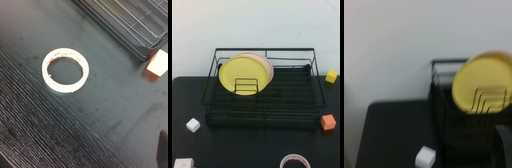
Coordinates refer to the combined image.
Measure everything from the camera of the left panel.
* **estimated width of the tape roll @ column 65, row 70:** 9.4 centimeters
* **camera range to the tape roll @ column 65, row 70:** 44.7 centimeters
